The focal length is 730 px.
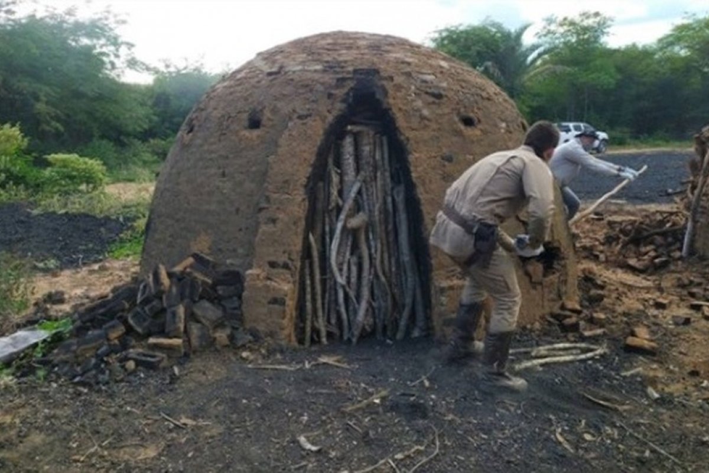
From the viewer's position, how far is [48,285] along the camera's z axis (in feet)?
32.0

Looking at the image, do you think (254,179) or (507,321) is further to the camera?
(254,179)

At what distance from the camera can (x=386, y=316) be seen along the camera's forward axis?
608 cm

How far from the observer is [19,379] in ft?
17.8

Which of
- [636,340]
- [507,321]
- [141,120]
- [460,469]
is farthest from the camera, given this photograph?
[141,120]

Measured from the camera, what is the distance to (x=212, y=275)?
604 cm

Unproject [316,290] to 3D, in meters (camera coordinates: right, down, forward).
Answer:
(-0.31, 0.44, 6.01)

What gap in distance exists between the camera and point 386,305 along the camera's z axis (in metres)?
6.07

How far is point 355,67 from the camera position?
6.32m

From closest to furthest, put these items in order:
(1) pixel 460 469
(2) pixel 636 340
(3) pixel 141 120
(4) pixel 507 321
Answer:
(1) pixel 460 469
(4) pixel 507 321
(2) pixel 636 340
(3) pixel 141 120

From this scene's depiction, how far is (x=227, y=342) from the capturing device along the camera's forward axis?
564 cm

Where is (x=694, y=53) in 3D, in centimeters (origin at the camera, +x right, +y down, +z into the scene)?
(1626, -874, 3484)

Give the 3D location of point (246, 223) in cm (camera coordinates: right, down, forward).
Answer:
(-91, -11, 612)

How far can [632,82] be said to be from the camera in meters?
34.8

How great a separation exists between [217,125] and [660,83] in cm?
3216

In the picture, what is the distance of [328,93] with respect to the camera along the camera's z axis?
20.3ft

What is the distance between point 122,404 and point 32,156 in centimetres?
1885

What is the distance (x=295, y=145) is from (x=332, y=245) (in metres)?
0.89

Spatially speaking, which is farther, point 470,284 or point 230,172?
point 230,172

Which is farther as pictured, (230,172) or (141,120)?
(141,120)

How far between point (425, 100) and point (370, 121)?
19.9 inches

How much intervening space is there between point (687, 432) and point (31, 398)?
4.42m

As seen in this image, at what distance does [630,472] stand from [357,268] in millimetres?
2676
